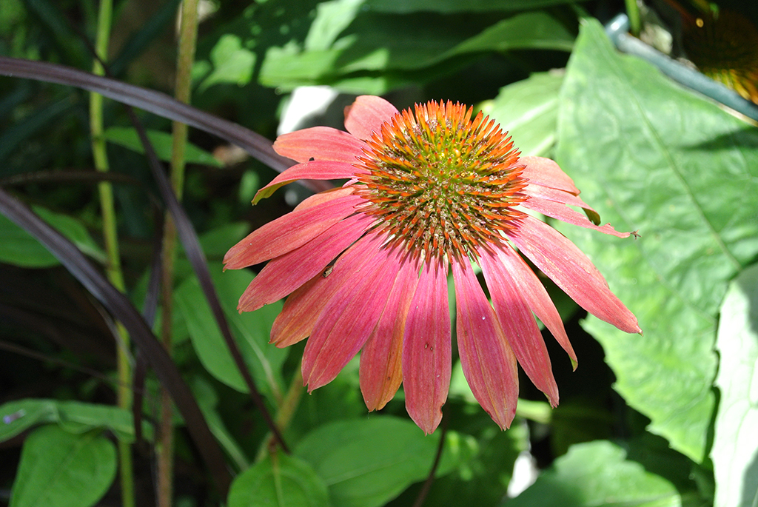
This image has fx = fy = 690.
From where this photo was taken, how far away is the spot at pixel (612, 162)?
It's 0.200 m away.

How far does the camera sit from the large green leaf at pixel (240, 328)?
Estimated at 0.199 m.

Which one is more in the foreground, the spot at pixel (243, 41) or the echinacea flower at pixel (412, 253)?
The echinacea flower at pixel (412, 253), I think.

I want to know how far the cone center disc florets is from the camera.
Approximately 0.143 m.

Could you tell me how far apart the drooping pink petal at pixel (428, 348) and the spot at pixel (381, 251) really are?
They're about 0.024 m apart.

